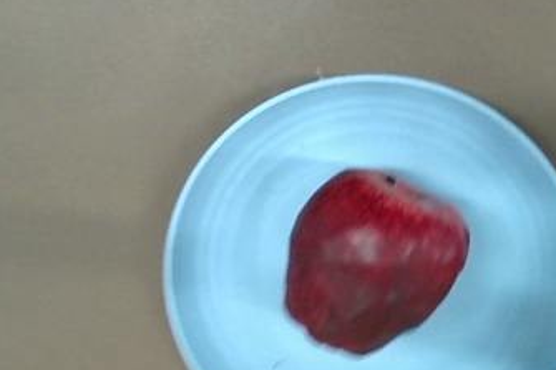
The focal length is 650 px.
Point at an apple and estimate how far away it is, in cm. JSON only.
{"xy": [379, 248], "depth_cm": 25.2}
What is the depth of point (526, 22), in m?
0.295
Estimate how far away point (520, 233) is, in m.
0.302
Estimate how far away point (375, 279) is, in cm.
25.7
